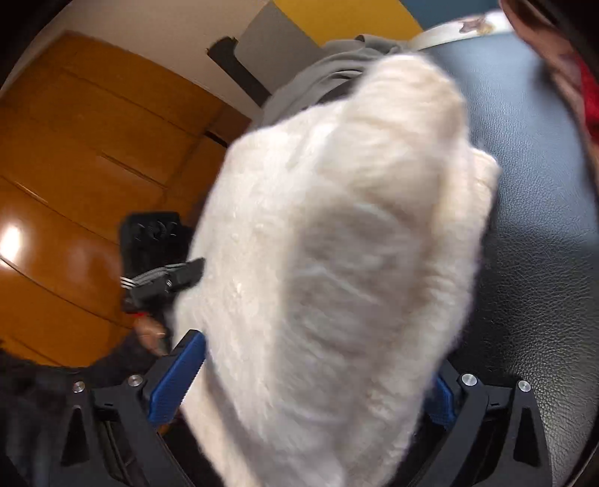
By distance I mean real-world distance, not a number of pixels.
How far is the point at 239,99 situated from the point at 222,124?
0.230 m

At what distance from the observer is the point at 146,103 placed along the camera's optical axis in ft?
3.067

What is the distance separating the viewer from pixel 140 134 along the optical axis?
0.953 meters

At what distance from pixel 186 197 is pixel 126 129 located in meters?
0.618

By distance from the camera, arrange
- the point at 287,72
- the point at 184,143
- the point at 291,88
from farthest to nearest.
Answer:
the point at 184,143 → the point at 287,72 → the point at 291,88

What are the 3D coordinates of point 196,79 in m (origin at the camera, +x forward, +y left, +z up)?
(1.083, 0.709, 1.249)

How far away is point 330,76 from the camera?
1.685ft

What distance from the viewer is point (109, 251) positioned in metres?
0.909

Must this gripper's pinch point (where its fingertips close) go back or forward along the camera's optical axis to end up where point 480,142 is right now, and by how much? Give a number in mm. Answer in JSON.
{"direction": "back", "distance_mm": 32}

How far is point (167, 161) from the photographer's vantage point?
1084 millimetres

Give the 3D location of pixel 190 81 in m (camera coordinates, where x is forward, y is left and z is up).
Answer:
(1.094, 0.761, 1.253)

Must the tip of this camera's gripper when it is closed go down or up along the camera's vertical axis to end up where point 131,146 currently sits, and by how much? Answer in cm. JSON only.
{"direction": "up", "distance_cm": 69.7}

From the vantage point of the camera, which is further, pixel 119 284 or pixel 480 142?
pixel 119 284

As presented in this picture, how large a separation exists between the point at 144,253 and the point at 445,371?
1.035ft

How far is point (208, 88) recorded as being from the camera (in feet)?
3.842

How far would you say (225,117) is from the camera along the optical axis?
50.80 inches

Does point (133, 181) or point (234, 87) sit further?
point (234, 87)

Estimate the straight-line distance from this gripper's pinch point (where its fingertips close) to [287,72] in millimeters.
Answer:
1063

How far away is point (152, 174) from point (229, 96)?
76.6 centimetres

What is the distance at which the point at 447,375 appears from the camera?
0.233 ft

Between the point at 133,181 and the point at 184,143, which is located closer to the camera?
the point at 133,181

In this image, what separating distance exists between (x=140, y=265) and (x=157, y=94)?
1487mm

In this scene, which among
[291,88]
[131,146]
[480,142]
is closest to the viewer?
[480,142]

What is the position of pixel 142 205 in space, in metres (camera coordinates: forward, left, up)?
(1.021, 0.861, 0.305)

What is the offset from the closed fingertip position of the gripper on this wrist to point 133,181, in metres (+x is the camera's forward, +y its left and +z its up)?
(0.844, 0.921, 0.480)

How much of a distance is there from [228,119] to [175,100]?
0.414 meters

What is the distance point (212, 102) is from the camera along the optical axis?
121.8cm
